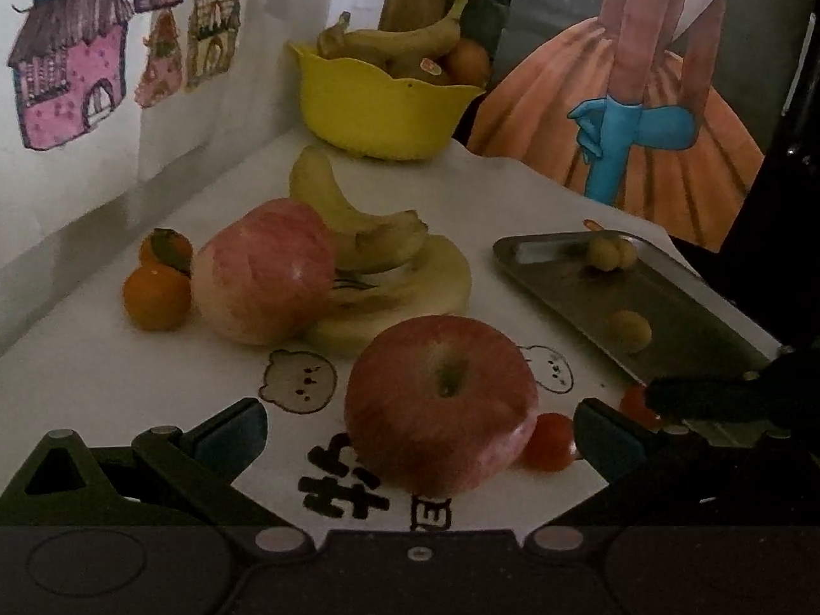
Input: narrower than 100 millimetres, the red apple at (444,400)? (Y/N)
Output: Y
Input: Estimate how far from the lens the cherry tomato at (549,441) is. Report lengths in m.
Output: 0.186
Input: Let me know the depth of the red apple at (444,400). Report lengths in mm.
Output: 149
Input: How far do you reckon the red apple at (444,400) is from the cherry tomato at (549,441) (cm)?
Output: 6.6
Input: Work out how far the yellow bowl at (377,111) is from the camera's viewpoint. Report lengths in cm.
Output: 42.6
